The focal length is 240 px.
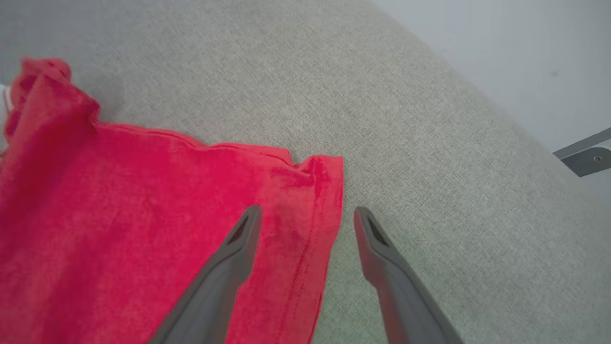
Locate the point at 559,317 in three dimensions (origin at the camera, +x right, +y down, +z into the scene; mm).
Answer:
(200, 114, 168)

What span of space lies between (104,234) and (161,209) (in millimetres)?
33

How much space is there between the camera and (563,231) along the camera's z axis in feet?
0.639

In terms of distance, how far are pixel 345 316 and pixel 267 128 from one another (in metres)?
0.135

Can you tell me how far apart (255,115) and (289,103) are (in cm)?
2.9

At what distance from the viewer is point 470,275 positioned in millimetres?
165

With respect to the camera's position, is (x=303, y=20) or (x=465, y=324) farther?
(x=303, y=20)

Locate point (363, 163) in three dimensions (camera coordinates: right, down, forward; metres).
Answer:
(0.045, -0.005, 0.178)

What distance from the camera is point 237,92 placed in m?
0.181

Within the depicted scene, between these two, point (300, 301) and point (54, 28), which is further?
point (54, 28)

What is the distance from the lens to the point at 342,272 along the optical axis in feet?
0.498

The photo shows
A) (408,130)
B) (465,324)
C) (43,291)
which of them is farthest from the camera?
(408,130)

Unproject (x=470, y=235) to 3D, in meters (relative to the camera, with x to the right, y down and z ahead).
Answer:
(0.126, 0.049, 0.175)

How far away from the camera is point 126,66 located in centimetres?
17.8

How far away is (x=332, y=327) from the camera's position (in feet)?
0.465

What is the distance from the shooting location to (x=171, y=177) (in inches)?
5.62

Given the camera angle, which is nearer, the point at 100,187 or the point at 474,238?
the point at 100,187

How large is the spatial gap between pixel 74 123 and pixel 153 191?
0.068 meters

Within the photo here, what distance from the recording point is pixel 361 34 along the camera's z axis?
229mm

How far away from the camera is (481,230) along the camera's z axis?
17.8 centimetres

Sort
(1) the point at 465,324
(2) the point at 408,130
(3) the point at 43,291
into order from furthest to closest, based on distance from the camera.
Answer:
1. (2) the point at 408,130
2. (1) the point at 465,324
3. (3) the point at 43,291

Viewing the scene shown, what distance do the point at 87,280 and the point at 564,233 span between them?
1.157 ft
